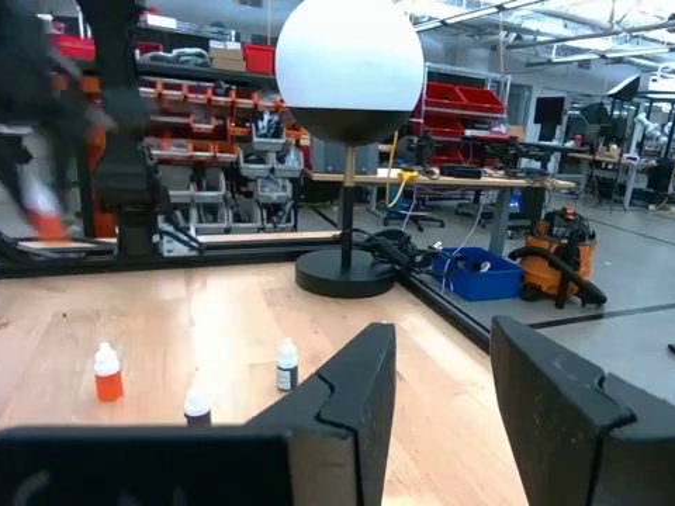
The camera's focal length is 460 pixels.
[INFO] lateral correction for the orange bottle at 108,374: left
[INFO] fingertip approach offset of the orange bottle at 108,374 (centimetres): 22.5
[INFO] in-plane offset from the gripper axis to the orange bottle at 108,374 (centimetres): left: 25.8, down: 17.3
